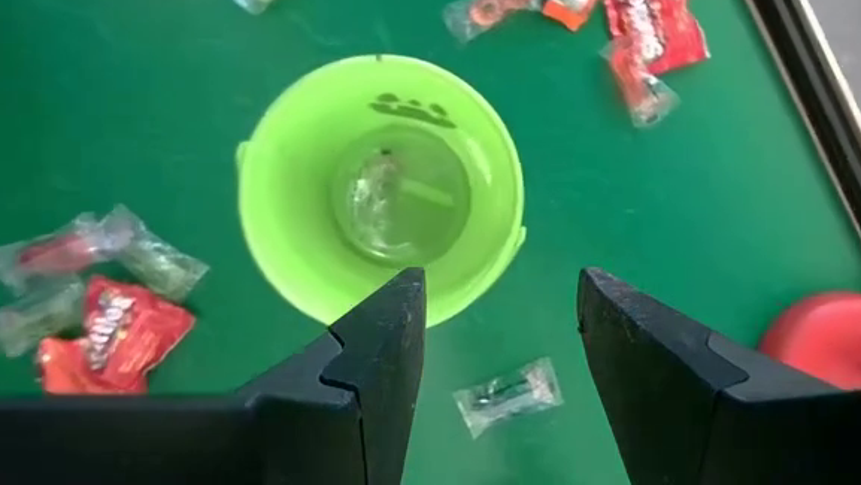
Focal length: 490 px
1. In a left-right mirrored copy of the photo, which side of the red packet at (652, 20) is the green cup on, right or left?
Right.
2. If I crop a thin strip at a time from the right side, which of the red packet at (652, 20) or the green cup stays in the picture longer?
The green cup.
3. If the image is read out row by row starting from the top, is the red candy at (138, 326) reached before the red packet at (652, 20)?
No.
